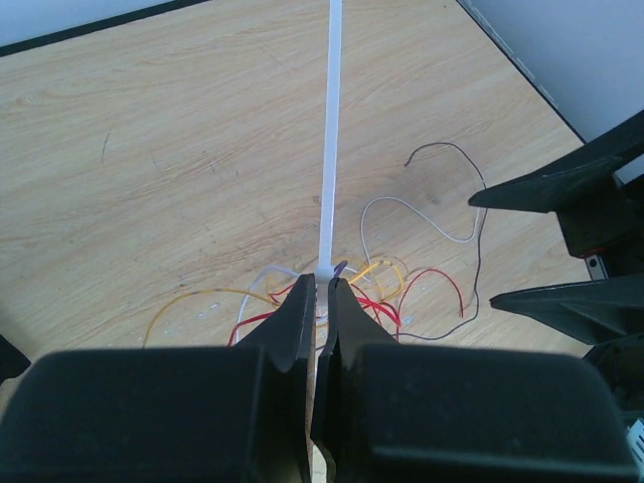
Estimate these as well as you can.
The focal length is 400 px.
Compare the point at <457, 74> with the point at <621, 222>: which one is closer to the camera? the point at <621, 222>
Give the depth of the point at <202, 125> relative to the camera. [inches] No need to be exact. 20 inches
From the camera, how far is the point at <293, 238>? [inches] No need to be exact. 19 inches
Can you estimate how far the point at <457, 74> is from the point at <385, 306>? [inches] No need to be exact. 16 inches
